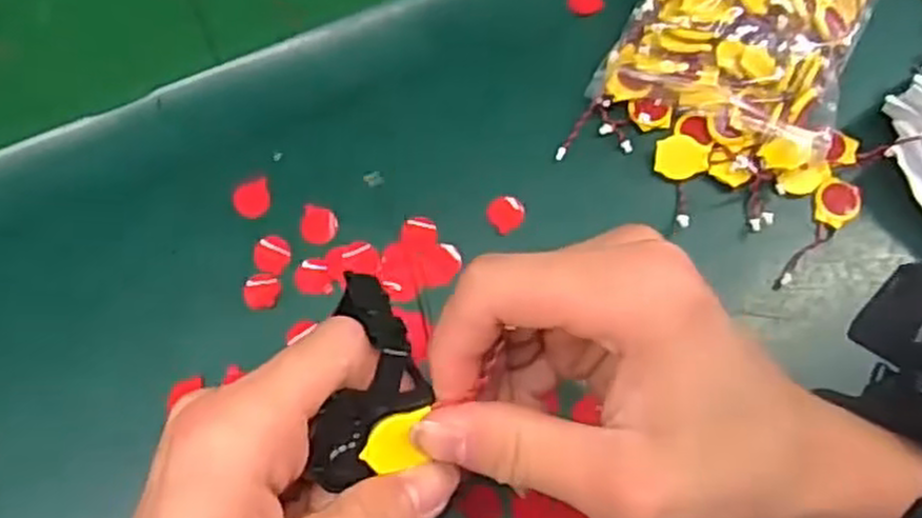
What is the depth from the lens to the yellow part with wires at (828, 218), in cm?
36.5
